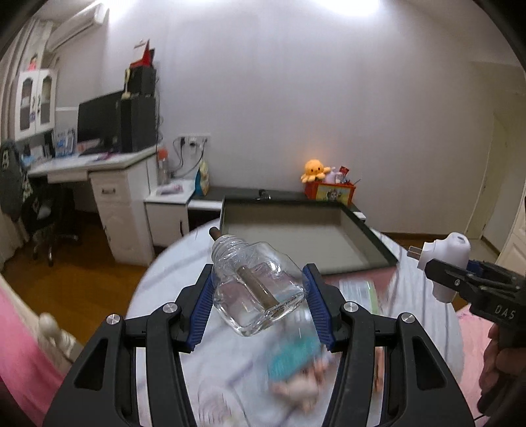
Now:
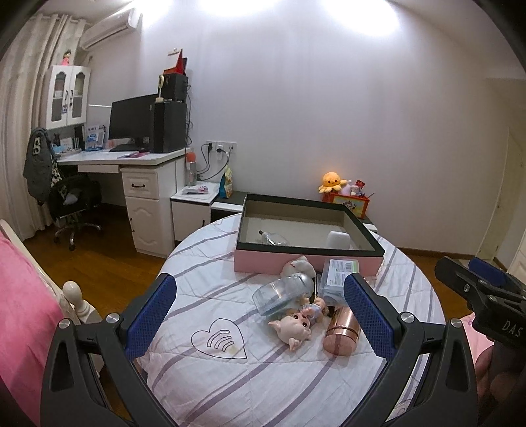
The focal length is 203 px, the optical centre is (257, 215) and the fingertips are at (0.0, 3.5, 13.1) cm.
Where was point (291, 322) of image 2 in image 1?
[302, 379]
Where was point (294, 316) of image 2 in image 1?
[303, 371]
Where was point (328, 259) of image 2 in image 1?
[336, 281]
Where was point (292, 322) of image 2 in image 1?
[303, 380]
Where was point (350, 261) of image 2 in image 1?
[364, 283]
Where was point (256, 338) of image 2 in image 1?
[258, 400]
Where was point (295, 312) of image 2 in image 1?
[303, 365]
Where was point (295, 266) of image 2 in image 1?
[296, 298]
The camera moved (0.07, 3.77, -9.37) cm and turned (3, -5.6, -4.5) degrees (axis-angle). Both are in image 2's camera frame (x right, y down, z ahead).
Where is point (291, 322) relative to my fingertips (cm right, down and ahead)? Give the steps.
In image 1: (302, 379)
Lens distortion: too large to triangulate
Depth ≈ 21.7 cm
Right of the camera ≈ 4.0 cm
Down from the camera ≈ 12.7 cm
Offset = (right, down, depth) - fingertips = (4.0, 12.7, 21.7) - (0.0, 3.5, 13.1) = (4.0, 9.2, 8.6) cm
If I closed now, would that point be between the fingertips? no
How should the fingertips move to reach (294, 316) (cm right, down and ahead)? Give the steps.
In image 1: (303, 371)
Lens distortion: too large to triangulate
Depth ≈ 23.0 cm
Right of the camera ≈ 4.5 cm
Down from the camera ≈ 12.6 cm
Offset = (right, down, depth) - fingertips = (4.5, 12.6, 23.0) - (0.0, 3.5, 13.1) = (4.5, 9.1, 9.9) cm
If I closed now, would that point be between the fingertips? no
